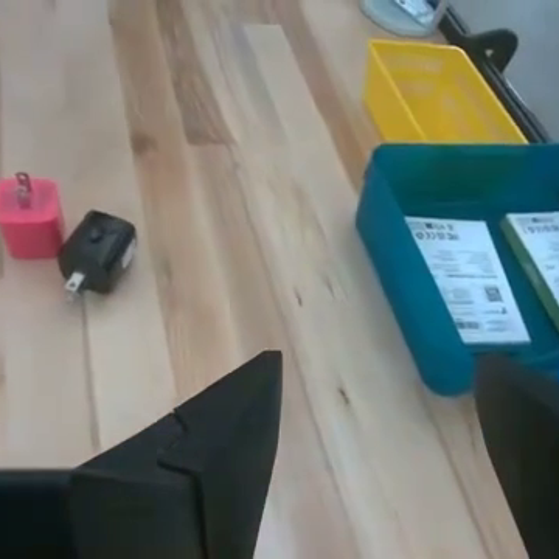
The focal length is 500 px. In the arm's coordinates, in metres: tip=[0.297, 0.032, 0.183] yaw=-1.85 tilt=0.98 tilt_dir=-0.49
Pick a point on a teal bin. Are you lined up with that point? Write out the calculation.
Teal bin: pixel (480, 184)
Where the gripper would land if lowered vertically: (241, 519)
Error right in the image ≈ 0.184 m
Error up in the image ≈ 0.283 m
Image right, in the arm's axes = (cos(yaw), sin(yaw)) = (cos(-1.85), sin(-1.85)) = (-0.276, -0.961)
Image up, in the arm's axes = (-sin(yaw), cos(yaw)) = (0.961, -0.276)
Move = error right × image right + error up × image up = 0.184 × (-0.276, -0.961) + 0.283 × (0.961, -0.276) = (0.221, -0.255) m
Target = tip + move = (0.297, 0.032) + (0.221, -0.255) = (0.518, -0.223) m
Length of the move = √(0.221² + (-0.255)²) = 0.337 m
Lined up (within 0.02 m)? 0.337 ≥ 0.02, so no
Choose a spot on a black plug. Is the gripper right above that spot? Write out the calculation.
Black plug: pixel (98, 249)
Where the gripper would land if lowered vertically: (241, 519)
Error right in the image ≈ -0.104 m
Error up in the image ≈ 0.140 m
Image right, in the arm's axes = (cos(yaw), sin(yaw)) = (cos(-1.85), sin(-1.85)) = (-0.276, -0.961)
Image up, in the arm's axes = (-sin(yaw), cos(yaw)) = (0.961, -0.276)
Move = error right × image right + error up × image up = -0.104 × (-0.276, -0.961) + 0.140 × (0.961, -0.276) = (0.163, 0.061) m
Target = tip + move = (0.297, 0.032) + (0.163, 0.061) = (0.460, 0.093) m
Length of the move = √(0.163² + 0.061²) = 0.174 m
Lined up (within 0.02 m)? 0.174 ≥ 0.02, so no
